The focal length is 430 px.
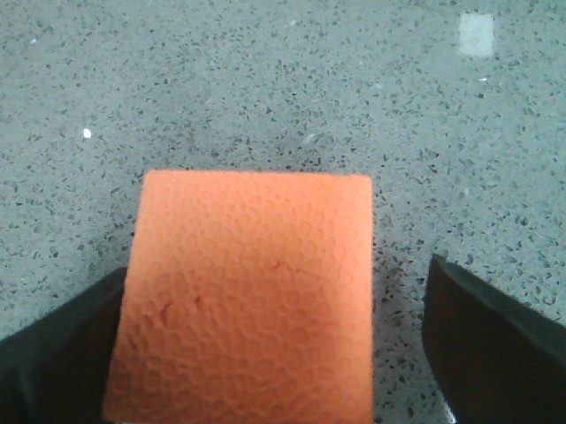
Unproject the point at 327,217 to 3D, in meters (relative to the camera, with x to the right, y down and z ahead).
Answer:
(0.011, 0.006, 0.105)

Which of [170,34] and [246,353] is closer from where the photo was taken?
[246,353]

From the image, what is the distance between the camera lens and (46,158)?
0.19 meters

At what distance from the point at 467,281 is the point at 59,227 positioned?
15.7 cm

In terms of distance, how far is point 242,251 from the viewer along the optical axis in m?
0.10

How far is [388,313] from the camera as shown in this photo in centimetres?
15.4

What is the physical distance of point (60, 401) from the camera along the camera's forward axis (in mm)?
72

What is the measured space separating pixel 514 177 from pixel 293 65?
103mm

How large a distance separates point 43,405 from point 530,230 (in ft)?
0.52

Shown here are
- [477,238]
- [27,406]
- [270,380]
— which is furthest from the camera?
[477,238]

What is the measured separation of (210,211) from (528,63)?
0.16 metres

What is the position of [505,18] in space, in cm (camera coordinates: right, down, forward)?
(9.9, -7.8, 19.5)

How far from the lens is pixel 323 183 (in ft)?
0.36

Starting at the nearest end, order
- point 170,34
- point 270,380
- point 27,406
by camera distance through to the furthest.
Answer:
point 27,406 → point 270,380 → point 170,34

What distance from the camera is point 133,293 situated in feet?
0.33

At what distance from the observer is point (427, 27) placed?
0.20 metres

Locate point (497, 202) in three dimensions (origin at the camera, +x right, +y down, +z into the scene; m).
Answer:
(0.081, 0.004, 0.165)

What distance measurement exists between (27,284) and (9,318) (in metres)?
0.01

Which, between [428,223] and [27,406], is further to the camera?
[428,223]

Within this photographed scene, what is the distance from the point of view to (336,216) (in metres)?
0.10

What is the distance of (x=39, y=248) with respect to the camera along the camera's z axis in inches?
6.97

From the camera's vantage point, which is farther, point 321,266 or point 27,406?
point 321,266

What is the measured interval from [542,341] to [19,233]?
187 mm
